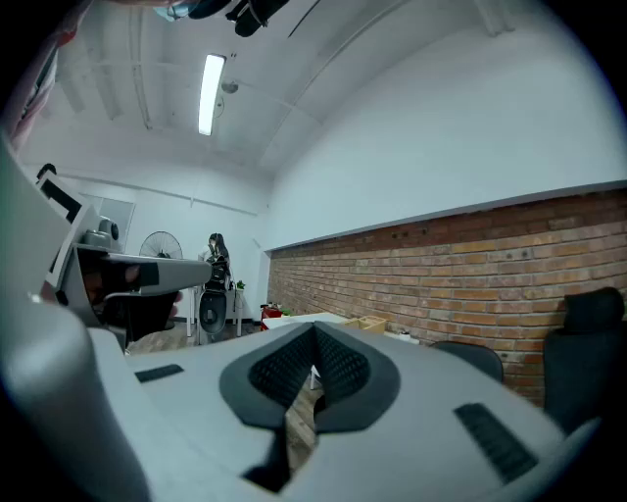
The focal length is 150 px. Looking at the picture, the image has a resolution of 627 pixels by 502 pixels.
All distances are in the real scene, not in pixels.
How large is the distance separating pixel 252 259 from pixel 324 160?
2034 mm

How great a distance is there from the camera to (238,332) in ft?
6.437

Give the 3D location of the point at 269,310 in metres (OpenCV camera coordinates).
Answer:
(-0.593, 0.843, 1.902)

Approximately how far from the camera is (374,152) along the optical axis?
2.985 ft

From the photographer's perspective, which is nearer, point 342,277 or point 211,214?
point 342,277

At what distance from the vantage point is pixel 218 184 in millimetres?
2357

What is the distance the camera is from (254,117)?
1.644 meters

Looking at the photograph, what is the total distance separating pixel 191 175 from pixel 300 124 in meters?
2.098

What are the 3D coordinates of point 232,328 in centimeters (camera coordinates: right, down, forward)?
(-132.7, 132.1, 209.4)

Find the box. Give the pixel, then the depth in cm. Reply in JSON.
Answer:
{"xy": [370, 323], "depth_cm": 75.3}

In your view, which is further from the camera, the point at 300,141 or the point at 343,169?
the point at 300,141

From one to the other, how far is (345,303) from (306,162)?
176.3 centimetres

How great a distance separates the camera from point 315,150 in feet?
5.390

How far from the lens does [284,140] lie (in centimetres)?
207.9

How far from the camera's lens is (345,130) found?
122.0cm

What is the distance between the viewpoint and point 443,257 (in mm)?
622

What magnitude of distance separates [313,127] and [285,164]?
91.6 centimetres

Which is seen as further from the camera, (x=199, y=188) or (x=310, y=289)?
(x=199, y=188)
